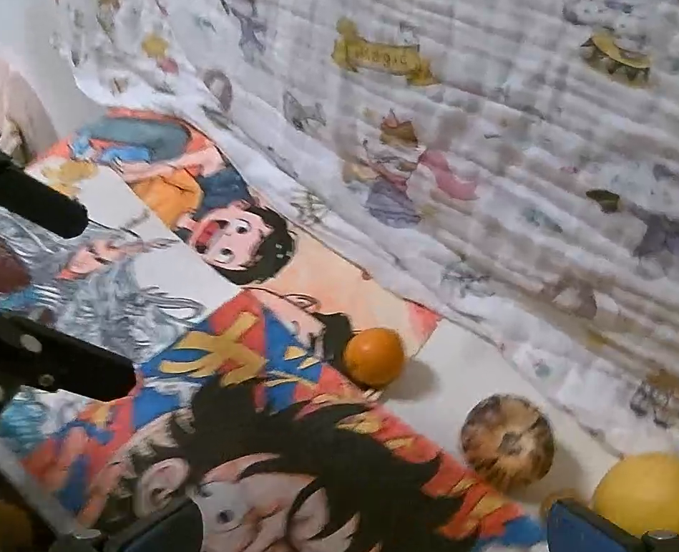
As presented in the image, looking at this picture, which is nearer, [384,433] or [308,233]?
[384,433]

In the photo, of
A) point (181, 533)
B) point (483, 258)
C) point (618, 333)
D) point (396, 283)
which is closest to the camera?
point (181, 533)

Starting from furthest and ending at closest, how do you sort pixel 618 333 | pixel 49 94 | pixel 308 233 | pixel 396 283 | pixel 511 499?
1. pixel 49 94
2. pixel 308 233
3. pixel 396 283
4. pixel 618 333
5. pixel 511 499

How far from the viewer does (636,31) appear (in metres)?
0.203

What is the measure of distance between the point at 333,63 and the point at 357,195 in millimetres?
91

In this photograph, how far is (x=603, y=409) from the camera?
0.990 feet

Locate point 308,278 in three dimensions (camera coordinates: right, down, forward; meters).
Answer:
(-0.021, 0.002, 0.370)

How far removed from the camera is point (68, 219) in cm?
23.5

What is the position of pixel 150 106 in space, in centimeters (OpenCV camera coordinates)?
(-17.8, -16.6, 47.0)

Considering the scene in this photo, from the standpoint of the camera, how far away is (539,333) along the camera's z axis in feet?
1.062

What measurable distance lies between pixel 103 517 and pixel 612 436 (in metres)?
0.302

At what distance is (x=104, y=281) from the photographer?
0.343 meters

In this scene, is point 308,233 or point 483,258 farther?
point 308,233

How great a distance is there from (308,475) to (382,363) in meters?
0.077

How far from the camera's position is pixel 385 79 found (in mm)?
308

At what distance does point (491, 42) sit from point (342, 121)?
11.8 centimetres

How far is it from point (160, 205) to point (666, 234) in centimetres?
34.7

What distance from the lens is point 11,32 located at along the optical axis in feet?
2.618

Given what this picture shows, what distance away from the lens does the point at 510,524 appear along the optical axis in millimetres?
248

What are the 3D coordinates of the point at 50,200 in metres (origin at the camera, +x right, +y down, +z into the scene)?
(-0.133, -0.040, 0.222)

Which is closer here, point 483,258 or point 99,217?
point 483,258

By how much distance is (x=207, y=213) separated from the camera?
40.1 cm

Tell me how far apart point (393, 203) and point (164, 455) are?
0.685 ft
